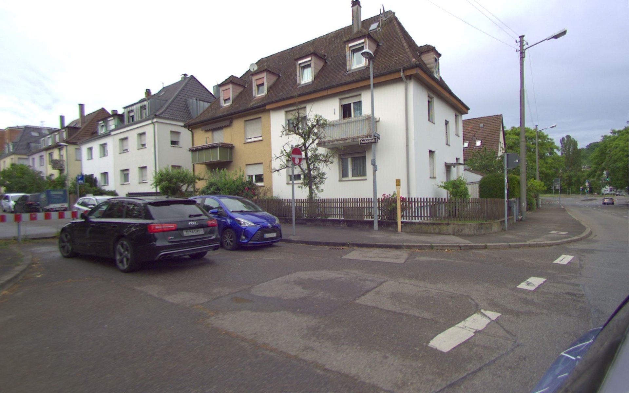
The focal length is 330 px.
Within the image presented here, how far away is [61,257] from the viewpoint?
26.4 ft

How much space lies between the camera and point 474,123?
43862 millimetres

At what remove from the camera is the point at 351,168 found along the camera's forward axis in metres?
17.1

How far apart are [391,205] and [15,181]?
4979 centimetres

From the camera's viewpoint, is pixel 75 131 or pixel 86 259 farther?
pixel 75 131

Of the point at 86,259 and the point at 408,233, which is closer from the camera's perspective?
the point at 86,259

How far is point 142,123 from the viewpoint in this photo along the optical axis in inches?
1158

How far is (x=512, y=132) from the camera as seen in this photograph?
59962 mm

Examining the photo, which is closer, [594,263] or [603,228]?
[594,263]

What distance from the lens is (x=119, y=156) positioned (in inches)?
1286

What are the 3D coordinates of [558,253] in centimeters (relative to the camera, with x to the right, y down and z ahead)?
(639, 151, 838)

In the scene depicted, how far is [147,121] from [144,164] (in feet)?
12.2

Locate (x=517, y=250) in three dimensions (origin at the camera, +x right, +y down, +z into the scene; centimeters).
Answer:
(554, 149, 871)

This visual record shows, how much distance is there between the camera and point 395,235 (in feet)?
34.1

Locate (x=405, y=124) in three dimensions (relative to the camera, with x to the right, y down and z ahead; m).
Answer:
(4.45, -3.07, 15.16)

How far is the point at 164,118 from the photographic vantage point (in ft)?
93.3

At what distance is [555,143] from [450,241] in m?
62.5

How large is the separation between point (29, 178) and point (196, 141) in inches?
1279

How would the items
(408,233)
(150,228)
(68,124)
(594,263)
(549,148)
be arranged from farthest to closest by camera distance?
(549,148), (68,124), (408,233), (594,263), (150,228)

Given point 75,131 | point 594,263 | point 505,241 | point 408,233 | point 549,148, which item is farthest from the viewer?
point 549,148

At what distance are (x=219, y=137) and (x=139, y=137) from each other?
12.0 m

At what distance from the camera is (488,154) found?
32418 millimetres

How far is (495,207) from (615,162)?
63.2 m
